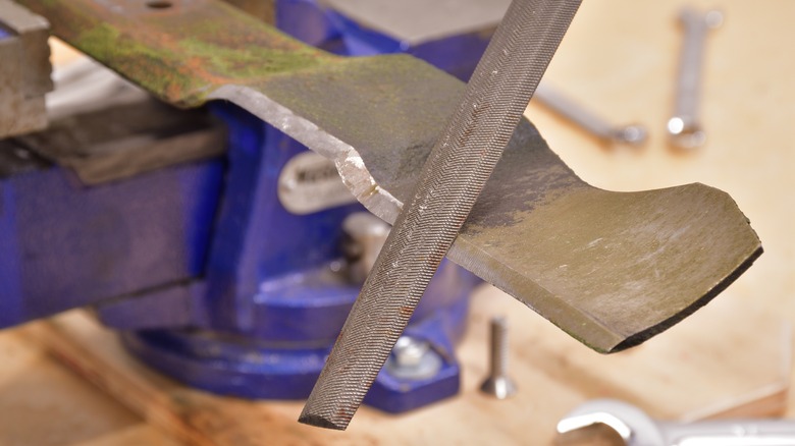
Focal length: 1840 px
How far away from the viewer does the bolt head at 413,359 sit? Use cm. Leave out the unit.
87.9
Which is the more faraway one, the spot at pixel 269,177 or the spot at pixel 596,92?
spot at pixel 596,92
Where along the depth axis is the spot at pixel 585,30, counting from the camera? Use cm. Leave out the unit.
126.1
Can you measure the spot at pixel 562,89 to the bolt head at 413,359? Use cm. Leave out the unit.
36.1
